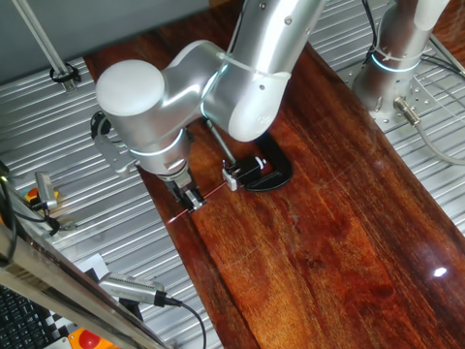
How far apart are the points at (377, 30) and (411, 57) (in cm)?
10.1
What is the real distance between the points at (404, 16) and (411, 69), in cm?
16.9
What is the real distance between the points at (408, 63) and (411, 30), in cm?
10.7
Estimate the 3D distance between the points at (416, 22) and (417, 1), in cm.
6.1
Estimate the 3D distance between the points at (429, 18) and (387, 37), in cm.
10.3
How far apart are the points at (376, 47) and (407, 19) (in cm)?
12.8
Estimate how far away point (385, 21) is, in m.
1.00
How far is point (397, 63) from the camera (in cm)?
105.6
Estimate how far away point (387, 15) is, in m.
0.99
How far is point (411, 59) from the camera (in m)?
1.05
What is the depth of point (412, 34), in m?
0.97
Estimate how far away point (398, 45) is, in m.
1.01
